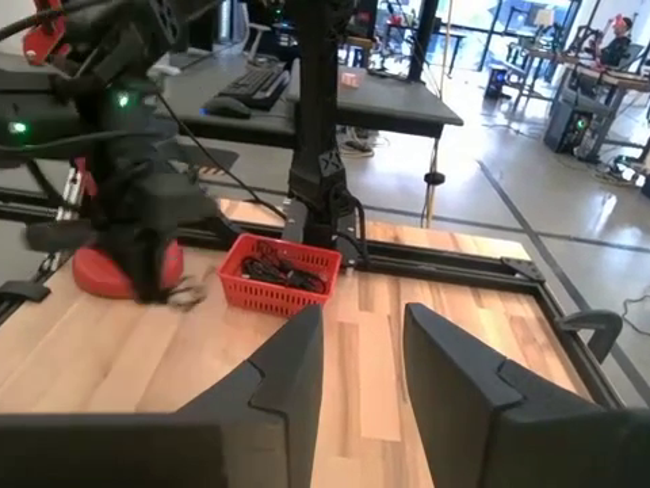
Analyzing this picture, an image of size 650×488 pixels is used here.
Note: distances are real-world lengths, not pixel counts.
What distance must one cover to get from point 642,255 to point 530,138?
2589 millimetres

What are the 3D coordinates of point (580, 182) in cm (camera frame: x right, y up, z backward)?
(234.8, 56.6, -401.7)

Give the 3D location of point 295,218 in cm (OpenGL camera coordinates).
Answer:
(-4.5, 3.8, -67.9)

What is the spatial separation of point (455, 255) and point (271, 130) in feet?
1.875

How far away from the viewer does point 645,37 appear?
4302 mm

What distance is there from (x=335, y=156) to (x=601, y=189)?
415.6 centimetres

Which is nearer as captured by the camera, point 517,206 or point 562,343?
point 562,343

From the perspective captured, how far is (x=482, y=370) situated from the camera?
0.071 metres

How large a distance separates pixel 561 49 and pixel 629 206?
2.189 metres

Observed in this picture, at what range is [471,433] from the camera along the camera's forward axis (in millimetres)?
69

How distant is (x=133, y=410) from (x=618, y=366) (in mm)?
2108

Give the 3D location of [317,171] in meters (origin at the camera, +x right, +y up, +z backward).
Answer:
(-0.011, 0.103, -0.630)

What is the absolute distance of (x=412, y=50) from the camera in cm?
150.0

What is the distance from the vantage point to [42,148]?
34.7 centimetres

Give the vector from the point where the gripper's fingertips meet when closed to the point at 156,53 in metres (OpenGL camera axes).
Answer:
(-0.153, 0.179, -0.260)

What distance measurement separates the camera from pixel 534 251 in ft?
8.954

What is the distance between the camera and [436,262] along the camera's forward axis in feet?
2.457

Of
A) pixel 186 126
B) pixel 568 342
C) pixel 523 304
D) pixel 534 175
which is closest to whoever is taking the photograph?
pixel 568 342

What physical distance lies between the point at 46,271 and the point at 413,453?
52.6cm

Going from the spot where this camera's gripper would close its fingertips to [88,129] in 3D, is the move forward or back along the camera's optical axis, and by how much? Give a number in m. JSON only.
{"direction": "forward", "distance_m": 0.263}

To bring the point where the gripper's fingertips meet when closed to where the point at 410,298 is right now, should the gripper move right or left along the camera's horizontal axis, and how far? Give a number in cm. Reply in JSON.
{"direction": "right", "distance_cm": 11.9}

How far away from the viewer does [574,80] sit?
4.600 meters

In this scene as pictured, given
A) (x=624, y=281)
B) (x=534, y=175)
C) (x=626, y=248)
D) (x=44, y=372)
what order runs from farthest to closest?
(x=534, y=175) → (x=626, y=248) → (x=624, y=281) → (x=44, y=372)

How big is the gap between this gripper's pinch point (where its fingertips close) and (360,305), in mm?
530

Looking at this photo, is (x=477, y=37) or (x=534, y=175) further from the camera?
(x=477, y=37)

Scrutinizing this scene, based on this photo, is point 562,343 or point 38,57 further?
point 562,343

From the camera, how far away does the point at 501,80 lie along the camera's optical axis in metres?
5.389
